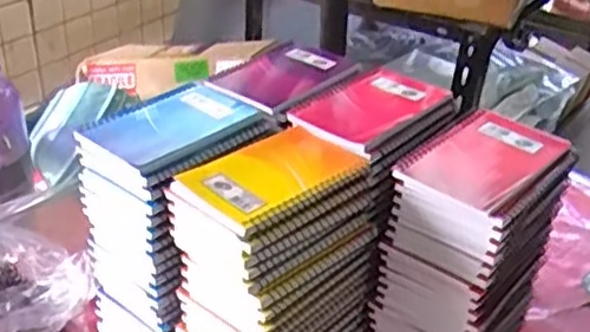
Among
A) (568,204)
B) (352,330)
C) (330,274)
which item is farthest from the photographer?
(568,204)

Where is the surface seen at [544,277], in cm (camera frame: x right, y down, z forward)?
(29.3, 13.1, 88.9)

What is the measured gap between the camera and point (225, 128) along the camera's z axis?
608 millimetres

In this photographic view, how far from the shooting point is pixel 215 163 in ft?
1.87

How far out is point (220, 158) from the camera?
1.881 feet

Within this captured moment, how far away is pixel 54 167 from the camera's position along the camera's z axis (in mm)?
963

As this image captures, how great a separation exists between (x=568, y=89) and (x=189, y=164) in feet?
3.80

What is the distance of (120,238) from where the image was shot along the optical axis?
645mm

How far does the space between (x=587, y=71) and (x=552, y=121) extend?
251mm

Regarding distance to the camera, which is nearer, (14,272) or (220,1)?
(14,272)

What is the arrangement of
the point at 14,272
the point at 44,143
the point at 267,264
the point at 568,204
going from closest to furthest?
the point at 267,264 → the point at 14,272 → the point at 44,143 → the point at 568,204

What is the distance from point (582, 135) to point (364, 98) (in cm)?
117.5

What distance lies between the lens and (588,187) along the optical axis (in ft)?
3.59

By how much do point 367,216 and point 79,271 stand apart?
0.34 m

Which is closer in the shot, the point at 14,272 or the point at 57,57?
the point at 14,272

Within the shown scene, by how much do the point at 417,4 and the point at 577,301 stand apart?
0.53 metres

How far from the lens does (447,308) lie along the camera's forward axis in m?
0.58

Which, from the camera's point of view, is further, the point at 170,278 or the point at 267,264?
the point at 170,278

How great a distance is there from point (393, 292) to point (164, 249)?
0.628ft

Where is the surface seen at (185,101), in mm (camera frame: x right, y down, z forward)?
(-93, -55, 639)

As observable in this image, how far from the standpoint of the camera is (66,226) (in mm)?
909

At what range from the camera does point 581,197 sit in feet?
3.51

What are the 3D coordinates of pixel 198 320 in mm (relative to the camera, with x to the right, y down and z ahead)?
(-76, 123, 590)
